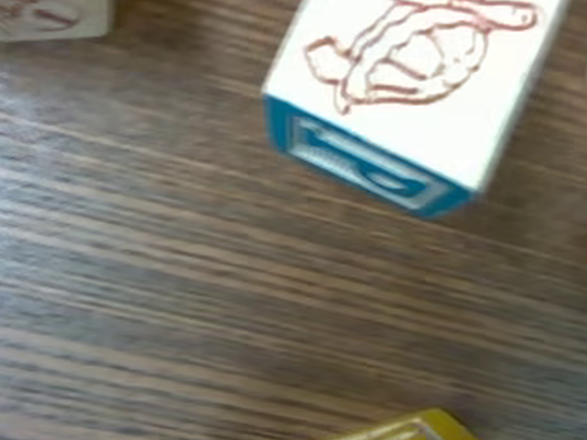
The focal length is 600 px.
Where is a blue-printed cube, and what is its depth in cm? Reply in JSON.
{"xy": [413, 48], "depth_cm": 7.3}
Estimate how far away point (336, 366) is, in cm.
10.4
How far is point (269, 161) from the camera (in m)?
0.103
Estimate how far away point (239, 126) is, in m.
0.103
